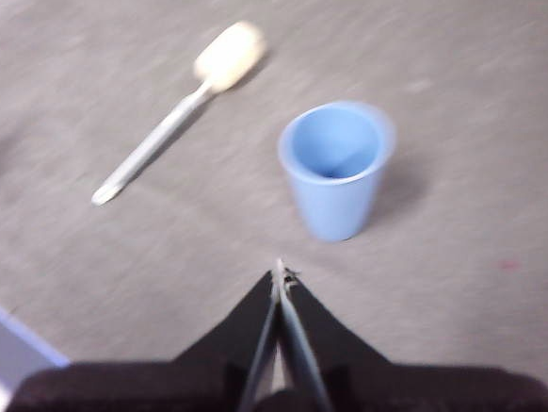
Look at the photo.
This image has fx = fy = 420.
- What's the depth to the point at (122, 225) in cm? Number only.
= 44.7
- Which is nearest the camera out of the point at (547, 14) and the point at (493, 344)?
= point at (493, 344)
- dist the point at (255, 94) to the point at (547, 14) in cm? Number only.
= 40.1
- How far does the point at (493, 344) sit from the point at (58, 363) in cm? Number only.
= 36.0
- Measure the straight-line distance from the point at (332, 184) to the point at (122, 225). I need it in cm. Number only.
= 24.7
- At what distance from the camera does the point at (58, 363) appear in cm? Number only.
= 37.1
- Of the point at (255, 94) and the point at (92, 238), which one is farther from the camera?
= point at (255, 94)
